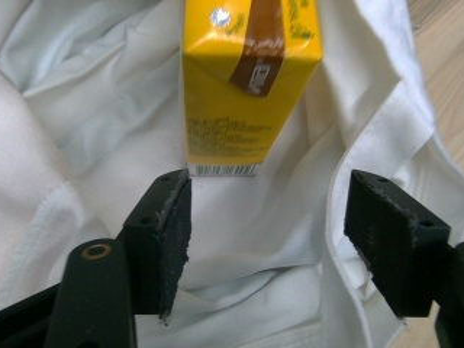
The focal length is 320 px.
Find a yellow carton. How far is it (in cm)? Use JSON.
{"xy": [251, 41], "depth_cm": 8.8}
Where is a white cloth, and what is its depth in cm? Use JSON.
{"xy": [60, 122], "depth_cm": 17.4}
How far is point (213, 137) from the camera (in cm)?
13.5
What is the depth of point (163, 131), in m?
0.188
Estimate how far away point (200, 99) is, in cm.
10.7
